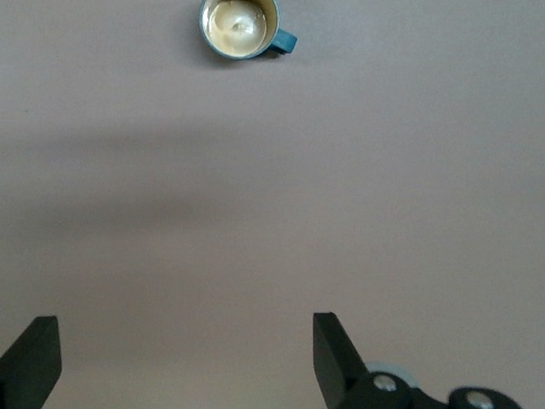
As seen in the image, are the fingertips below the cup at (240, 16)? Yes.
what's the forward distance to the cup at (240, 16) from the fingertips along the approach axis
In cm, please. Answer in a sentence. Looking down the gripper's axis, the fingertips are behind the cup at (240, 16) by 39.0 cm.
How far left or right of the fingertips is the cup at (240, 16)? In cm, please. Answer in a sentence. In the left-right direction, the cup at (240, 16) is displaced from the claw by 4.3 cm to the right.
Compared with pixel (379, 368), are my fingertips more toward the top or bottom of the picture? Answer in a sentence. The fingertips are nearer the top of the picture than pixel (379, 368).
